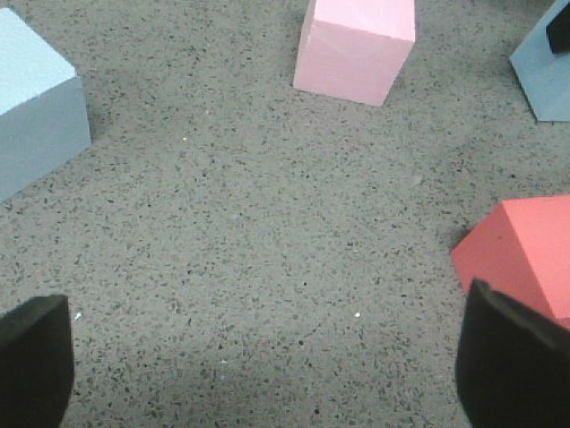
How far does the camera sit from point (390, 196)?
0.343 meters

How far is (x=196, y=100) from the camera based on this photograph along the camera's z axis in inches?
13.91

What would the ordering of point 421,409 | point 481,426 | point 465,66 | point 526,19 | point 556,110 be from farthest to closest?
point 526,19 → point 465,66 → point 556,110 → point 421,409 → point 481,426

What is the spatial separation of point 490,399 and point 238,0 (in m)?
0.375

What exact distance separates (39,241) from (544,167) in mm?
319

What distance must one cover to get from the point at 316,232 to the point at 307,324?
2.18 inches

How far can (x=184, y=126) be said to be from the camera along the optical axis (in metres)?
0.341

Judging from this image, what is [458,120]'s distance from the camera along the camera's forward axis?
0.387 metres

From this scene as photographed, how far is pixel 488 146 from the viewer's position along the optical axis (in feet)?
1.247

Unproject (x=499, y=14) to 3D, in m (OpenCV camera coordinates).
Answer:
(0.174, -0.163, 0.458)

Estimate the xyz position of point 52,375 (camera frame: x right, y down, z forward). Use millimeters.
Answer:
(-38, 26, 90)

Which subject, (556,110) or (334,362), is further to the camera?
(556,110)

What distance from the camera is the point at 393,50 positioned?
1.105ft

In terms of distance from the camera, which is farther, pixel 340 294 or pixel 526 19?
pixel 526 19

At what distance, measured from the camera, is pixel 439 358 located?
0.970 feet

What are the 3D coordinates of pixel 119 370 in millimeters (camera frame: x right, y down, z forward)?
(-78, 74, 261)

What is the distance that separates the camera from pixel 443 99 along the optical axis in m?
0.396

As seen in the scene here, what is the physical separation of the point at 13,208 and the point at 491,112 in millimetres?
316

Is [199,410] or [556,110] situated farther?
[556,110]

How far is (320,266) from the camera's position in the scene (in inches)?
12.20

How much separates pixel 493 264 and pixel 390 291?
0.055 metres

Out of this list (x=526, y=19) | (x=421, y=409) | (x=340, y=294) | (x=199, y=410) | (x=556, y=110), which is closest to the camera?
(x=199, y=410)
